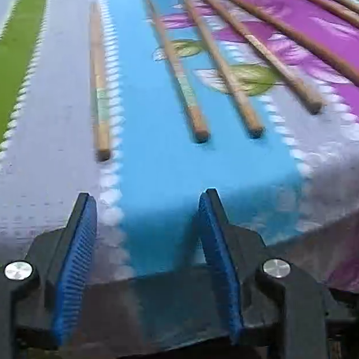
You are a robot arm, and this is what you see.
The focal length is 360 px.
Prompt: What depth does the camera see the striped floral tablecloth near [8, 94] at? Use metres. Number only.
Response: 0.202

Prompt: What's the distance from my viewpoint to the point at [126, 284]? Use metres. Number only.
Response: 0.142

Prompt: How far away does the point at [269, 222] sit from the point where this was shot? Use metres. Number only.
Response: 0.143

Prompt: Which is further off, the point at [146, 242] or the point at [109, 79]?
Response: point at [109, 79]

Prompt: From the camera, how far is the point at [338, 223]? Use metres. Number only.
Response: 0.157

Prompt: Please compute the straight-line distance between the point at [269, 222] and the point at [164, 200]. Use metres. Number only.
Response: 0.044

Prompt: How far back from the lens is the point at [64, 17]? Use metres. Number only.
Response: 0.291

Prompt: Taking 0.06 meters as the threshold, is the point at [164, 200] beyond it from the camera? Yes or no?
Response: yes

